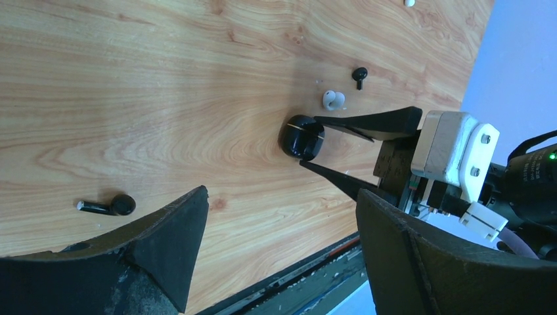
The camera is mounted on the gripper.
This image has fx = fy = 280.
Estimate depth: the white earbud seen at (x=332, y=99). Report lengths in centimeters.
approx. 31.6 cm

How much distance separates the camera from the point at (x=295, y=92)? Report lengths in centimeters.
approx. 28.4 cm

Find the distance between the stemmed black earbud seen at (x=108, y=207) and the camera. Report lengths in centimeters.
approx. 18.5 cm

Checking: how far is the stemmed black earbud seen at (x=108, y=207) from the white earbud seen at (x=332, y=99)? Report lengths in centimeters.
approx. 23.6 cm

Distance from camera to the point at (x=297, y=142) minus distance to the point at (x=108, y=55): what is it? Report lengths in centimeters.
approx. 12.5 cm

Which one is farther, camera-wise: the point at (x=78, y=191) or the point at (x=464, y=42)?
the point at (x=464, y=42)

Range to the point at (x=223, y=239)? Report lengths in centimeters.
approx. 27.4 cm

does the camera sit more than 20 cm from the point at (x=259, y=217)
yes

